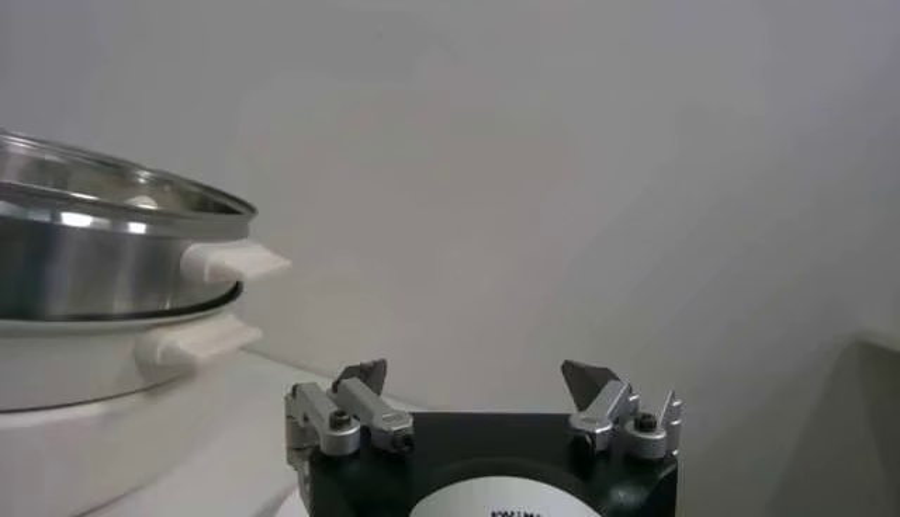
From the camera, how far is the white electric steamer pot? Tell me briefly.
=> I'd estimate 0.271 m.
